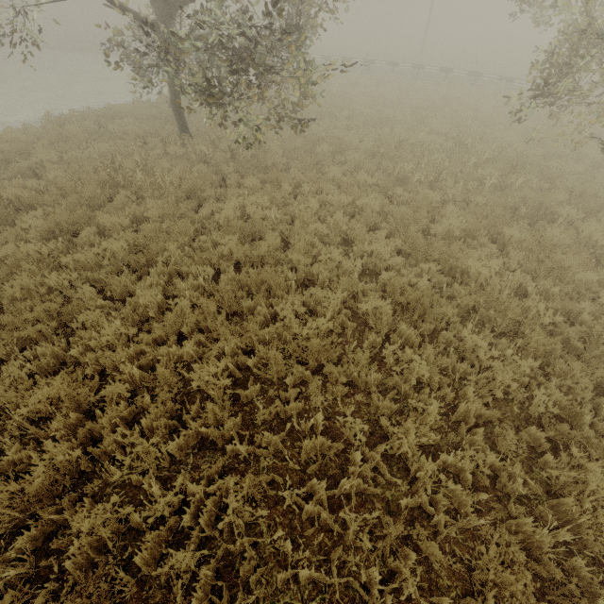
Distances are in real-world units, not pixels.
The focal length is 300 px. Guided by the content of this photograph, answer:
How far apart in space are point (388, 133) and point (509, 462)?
40.4 feet

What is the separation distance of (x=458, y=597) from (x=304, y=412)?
2307mm

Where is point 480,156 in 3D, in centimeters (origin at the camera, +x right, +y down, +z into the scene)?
(580, -473, 980)

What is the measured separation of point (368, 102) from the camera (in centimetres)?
1523

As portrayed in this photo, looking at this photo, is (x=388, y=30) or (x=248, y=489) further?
(x=388, y=30)

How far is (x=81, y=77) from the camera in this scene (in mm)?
26344

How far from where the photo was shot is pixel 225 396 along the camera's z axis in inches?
155

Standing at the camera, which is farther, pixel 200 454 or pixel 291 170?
pixel 291 170

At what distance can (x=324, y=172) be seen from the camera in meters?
9.73

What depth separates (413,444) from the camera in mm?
3416

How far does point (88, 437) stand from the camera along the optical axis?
3.71m

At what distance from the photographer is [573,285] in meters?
5.63

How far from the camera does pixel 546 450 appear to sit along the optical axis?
3787mm

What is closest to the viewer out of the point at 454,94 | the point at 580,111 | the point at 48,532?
the point at 48,532

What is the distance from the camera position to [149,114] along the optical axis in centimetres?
1364

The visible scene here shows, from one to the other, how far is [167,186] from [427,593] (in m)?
9.54

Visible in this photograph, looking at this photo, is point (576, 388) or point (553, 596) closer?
point (553, 596)

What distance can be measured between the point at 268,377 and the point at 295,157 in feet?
28.8

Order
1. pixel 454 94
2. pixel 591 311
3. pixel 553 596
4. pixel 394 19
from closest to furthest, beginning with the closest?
pixel 553 596, pixel 591 311, pixel 454 94, pixel 394 19

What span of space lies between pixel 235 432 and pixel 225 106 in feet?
24.9

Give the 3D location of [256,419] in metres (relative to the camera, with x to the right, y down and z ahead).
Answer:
(-0.62, 1.58, 4.06)

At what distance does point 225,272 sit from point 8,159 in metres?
9.65
